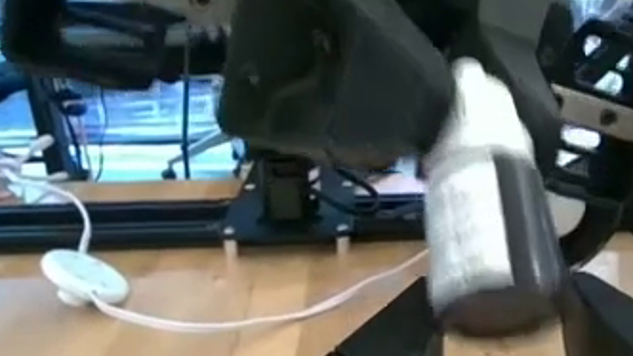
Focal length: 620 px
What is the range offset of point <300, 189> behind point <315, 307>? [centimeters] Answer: 9.5 cm
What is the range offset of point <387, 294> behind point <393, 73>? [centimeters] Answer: 42.2 cm
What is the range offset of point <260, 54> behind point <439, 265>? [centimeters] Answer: 7.2 cm
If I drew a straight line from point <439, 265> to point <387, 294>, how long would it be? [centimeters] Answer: 46.7 cm
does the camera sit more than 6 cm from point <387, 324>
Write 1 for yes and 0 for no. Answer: 1
